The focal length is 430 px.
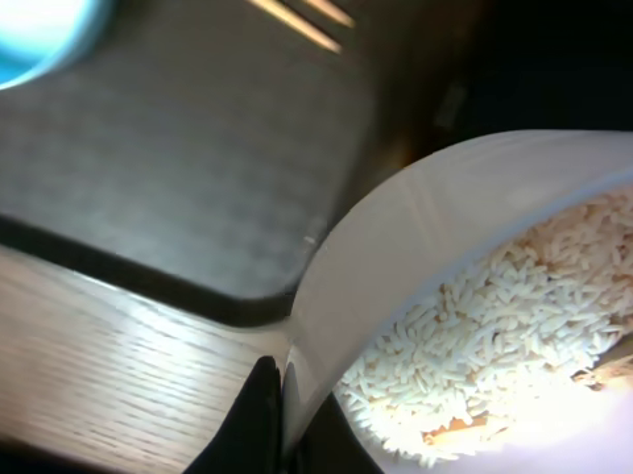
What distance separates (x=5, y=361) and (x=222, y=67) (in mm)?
216

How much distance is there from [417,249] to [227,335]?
0.20 meters

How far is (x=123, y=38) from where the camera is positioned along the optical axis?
0.676ft

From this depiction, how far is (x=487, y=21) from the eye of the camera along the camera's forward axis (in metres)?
0.22

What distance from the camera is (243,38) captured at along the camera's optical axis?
8.38 inches

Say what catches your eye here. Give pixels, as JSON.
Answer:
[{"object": "tilted white bowl", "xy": [458, 225]}]

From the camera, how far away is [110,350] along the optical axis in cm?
24.8

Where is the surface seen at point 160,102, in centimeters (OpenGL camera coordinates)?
(-8.1, 7.0, -21.6)

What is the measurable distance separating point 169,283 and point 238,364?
0.213 feet

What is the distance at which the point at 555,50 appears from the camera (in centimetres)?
23.1

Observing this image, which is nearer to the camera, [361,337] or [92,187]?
[361,337]

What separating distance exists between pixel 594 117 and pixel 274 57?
175mm

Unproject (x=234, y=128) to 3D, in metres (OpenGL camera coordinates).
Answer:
(-0.044, 0.057, -0.223)

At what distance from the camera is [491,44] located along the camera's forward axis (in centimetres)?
22.6

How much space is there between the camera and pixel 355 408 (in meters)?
0.12

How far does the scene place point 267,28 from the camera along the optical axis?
8.38 inches

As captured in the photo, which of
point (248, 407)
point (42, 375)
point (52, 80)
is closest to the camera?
point (248, 407)

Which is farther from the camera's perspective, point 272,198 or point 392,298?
point 272,198
